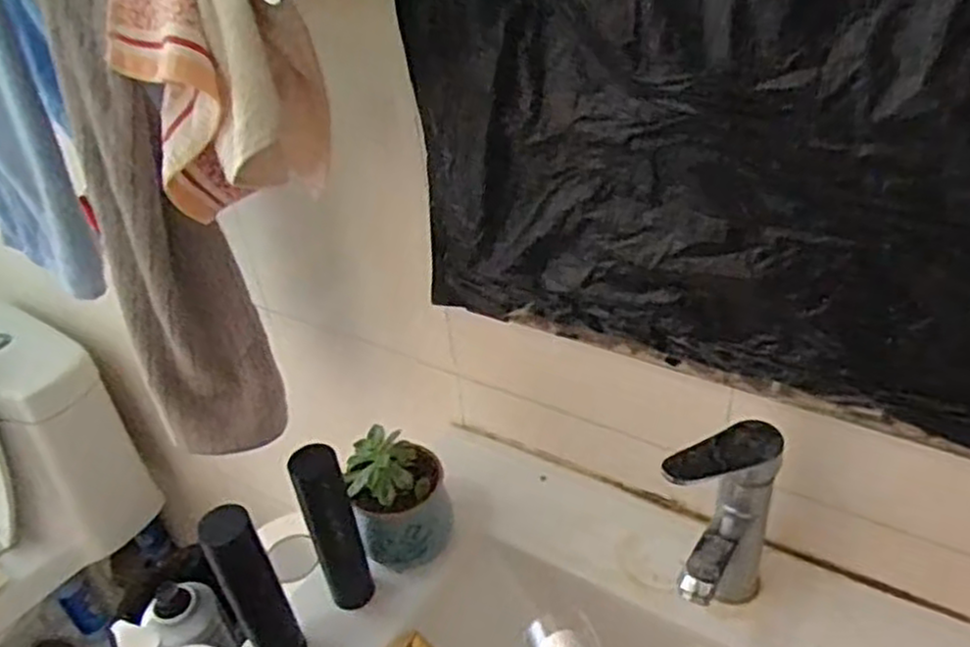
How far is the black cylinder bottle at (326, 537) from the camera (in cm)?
68.9
